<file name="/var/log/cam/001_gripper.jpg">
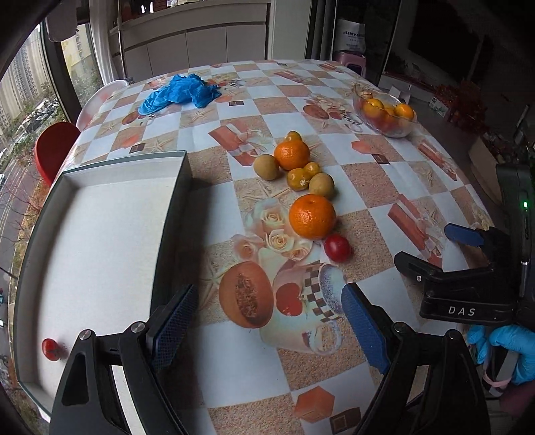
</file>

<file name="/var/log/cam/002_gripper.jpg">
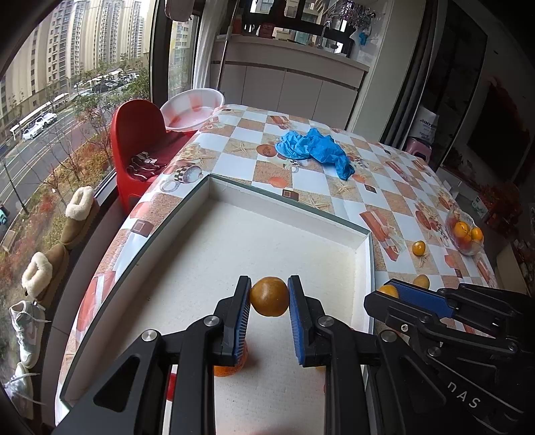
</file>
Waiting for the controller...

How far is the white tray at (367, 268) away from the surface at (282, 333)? ~11.2 cm
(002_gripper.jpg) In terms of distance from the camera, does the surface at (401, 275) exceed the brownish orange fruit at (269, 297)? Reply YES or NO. YES
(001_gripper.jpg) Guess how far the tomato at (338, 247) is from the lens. ~15.8 cm
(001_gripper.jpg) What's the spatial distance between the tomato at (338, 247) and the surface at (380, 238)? ~6.0 cm
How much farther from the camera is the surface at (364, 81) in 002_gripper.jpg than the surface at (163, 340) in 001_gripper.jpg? 106.7 cm
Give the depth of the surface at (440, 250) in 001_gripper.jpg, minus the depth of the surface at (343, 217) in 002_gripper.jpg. -10.8 cm
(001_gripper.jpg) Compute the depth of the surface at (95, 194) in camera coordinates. ~19.0 cm
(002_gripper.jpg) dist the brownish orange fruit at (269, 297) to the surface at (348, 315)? ~12.4 cm
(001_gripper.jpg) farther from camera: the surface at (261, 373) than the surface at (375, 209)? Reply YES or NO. NO
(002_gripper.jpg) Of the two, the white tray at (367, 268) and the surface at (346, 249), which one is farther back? the surface at (346, 249)
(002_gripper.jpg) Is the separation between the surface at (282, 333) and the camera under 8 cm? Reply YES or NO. NO
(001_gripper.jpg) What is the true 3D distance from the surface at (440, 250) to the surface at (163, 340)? ~26.7 cm
